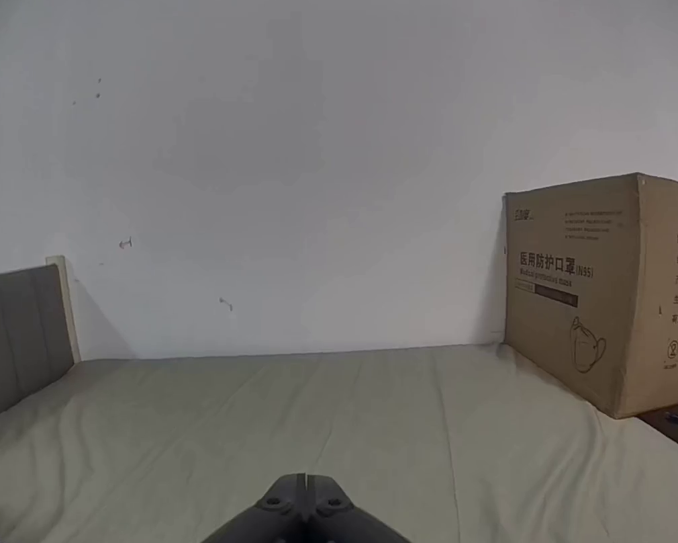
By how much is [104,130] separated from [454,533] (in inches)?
55.78

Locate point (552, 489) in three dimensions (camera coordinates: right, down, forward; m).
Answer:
(0.320, 0.301, 0.441)

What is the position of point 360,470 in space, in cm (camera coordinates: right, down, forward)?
(3.9, 30.3, 53.5)

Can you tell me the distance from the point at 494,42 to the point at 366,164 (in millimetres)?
666

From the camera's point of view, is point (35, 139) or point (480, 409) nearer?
point (480, 409)

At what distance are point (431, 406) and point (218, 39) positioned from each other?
1242 millimetres

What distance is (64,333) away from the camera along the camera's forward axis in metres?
1.05

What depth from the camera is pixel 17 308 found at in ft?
2.71

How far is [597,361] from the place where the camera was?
722mm

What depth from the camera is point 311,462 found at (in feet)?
1.84

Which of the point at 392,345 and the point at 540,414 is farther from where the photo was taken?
the point at 392,345

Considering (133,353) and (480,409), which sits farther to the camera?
(133,353)

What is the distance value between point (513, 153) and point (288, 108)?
29.23 inches

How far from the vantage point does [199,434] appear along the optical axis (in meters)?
0.64

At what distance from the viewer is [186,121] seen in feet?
3.62

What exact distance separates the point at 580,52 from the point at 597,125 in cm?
29.3

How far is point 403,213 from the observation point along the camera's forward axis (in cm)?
117.7

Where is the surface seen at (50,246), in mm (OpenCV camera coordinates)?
(-1012, -118, 1099)

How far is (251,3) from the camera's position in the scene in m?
1.08

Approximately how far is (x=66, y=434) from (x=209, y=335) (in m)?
0.60

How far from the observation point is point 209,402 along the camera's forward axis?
0.79 meters
